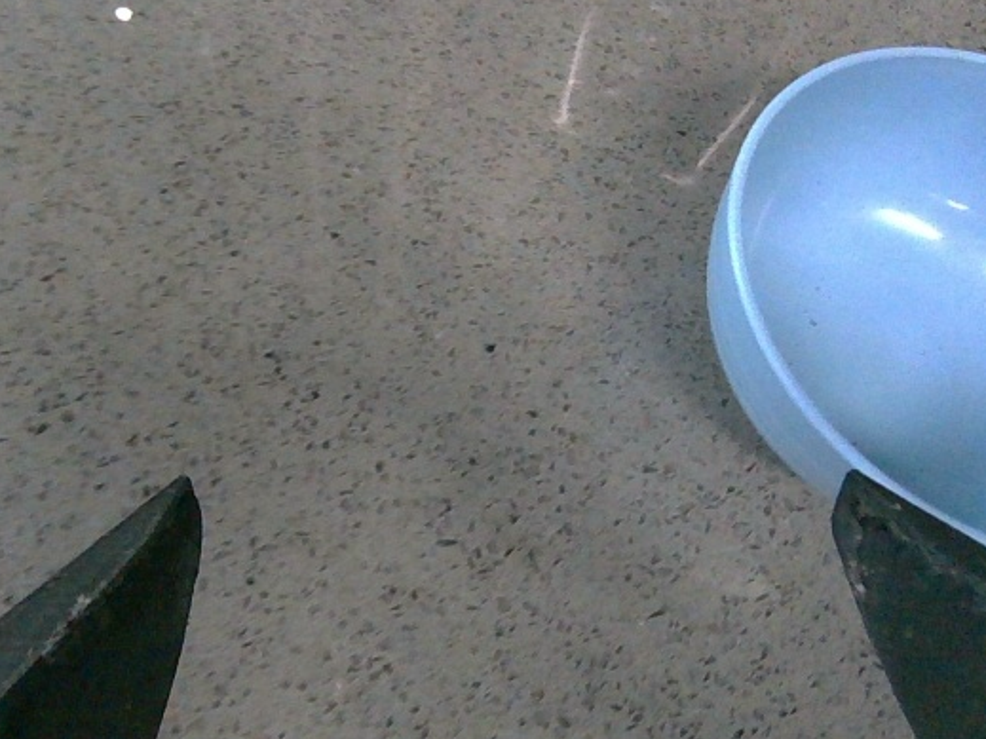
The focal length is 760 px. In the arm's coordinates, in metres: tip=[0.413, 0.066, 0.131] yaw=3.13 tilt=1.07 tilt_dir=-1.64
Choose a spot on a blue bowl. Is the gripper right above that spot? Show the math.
Blue bowl: pixel (878, 259)
Spot straight below the gripper: (425, 632)
Offset right in the image ≈ 0.137 m
Offset up in the image ≈ 0.110 m
Image right, in the arm's axes = (cos(yaw), sin(yaw)) = (cos(3.13), sin(3.13)) = (-1.000, 0.012)
Image up, in the arm's axes = (-sin(yaw), cos(yaw)) = (-0.012, -1.000)
Move = offset right × image right + offset up × image up = 0.137 × (-1.000, 0.012) + 0.110 × (-0.012, -1.000) = (-0.138, -0.108) m
Target = tip + move = (0.413, 0.066) + (-0.138, -0.108) = (0.275, -0.042) m
Distance to move = √((-0.138)² + (-0.108)²) = 0.175 m
Lined up (within 0.02 m)? 0.175 ≥ 0.02, so no
